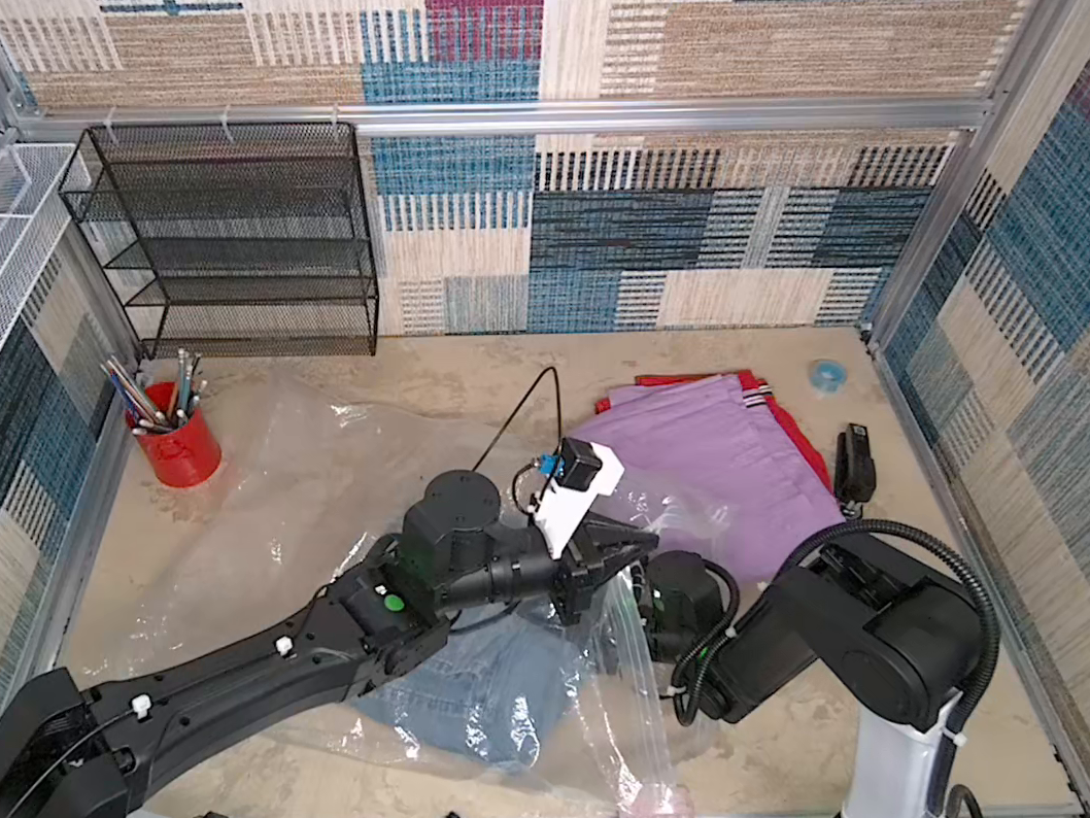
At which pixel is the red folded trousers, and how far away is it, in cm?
(751, 385), 110.0 cm
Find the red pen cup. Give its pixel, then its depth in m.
(182, 452), 1.015 m
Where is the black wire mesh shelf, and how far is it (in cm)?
(228, 238), 111.8 cm
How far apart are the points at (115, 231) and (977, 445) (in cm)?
121.2
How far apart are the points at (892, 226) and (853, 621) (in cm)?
79.1
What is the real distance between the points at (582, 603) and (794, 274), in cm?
77.9
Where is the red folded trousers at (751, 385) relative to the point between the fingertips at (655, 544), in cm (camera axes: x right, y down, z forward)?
23.2, -15.5, 42.2
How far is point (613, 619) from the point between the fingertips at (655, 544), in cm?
8.0
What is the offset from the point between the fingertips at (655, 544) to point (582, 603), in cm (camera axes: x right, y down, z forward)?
-7.1, 3.8, -5.6
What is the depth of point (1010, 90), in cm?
92.6
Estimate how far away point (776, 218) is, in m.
1.113
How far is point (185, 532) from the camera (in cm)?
102.7
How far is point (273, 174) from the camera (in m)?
1.046
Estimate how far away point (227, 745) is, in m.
0.485
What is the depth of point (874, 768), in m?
0.602
